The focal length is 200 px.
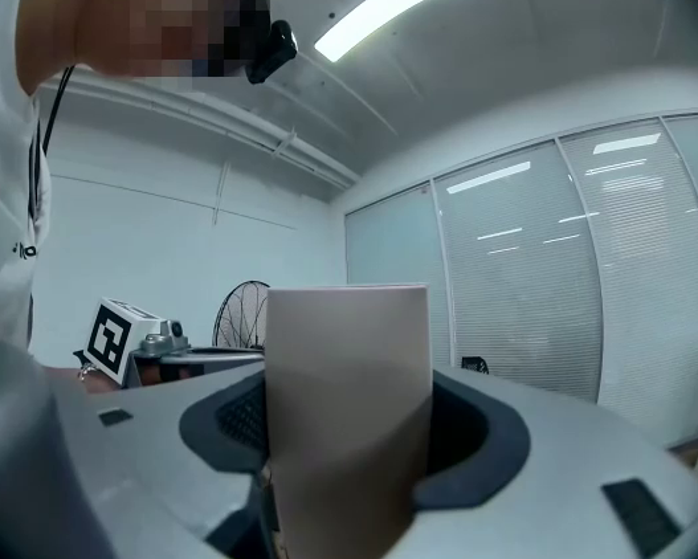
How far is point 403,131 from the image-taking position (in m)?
1.81

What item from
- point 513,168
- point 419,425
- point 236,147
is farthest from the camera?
point 236,147

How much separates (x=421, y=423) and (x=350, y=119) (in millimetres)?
3055

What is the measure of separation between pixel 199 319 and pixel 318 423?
70.24 inches

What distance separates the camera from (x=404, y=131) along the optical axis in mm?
1800

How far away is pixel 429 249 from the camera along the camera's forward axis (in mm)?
1646

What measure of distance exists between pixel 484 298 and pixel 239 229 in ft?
7.06

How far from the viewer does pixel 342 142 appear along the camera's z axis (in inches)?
95.98

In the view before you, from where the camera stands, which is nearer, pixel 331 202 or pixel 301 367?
pixel 301 367

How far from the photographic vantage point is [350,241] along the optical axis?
2.27 m

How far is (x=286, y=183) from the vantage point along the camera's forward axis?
211.3 centimetres

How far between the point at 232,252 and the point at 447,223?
189.0cm

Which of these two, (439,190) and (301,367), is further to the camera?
(439,190)

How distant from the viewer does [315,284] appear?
2.21 meters

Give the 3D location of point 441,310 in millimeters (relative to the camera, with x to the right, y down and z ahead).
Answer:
(755, 264, 1557)

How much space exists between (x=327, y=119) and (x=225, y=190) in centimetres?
135.6

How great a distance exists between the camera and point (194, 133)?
4.517 ft

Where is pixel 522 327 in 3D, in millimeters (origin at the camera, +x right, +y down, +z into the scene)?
(1198, 364, 1133)

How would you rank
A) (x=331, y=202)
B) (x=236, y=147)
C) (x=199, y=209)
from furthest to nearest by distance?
1. (x=331, y=202)
2. (x=236, y=147)
3. (x=199, y=209)

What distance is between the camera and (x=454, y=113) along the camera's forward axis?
1417 millimetres

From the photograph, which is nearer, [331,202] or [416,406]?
[416,406]

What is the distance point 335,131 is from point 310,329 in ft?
9.95

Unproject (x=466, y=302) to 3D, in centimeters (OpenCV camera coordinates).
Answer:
(90.6, 19.3, 142.1)
